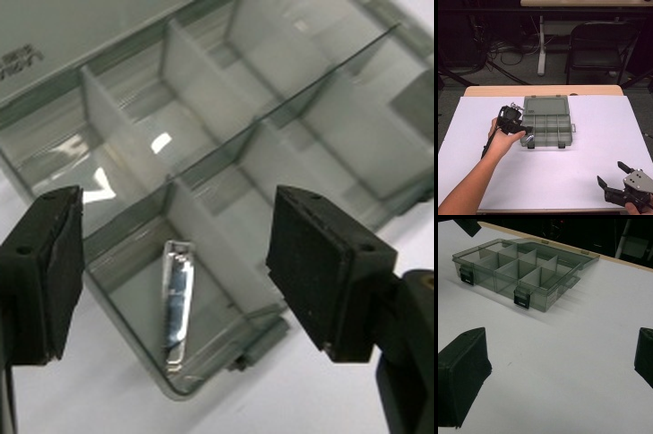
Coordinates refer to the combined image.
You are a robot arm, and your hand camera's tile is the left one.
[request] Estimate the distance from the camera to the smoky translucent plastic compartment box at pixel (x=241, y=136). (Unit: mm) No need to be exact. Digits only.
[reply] 169
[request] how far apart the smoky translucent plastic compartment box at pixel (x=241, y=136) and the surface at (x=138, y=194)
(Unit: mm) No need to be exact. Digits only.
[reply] 56
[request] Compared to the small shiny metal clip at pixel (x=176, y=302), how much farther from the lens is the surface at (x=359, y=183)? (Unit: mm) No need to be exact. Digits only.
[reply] 49
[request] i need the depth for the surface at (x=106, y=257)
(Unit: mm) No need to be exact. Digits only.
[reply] 173
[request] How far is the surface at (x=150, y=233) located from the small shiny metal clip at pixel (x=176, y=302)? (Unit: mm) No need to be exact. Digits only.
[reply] 34
